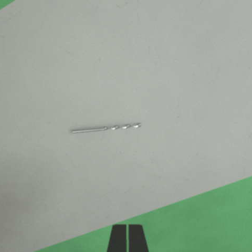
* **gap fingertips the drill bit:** 10 cm
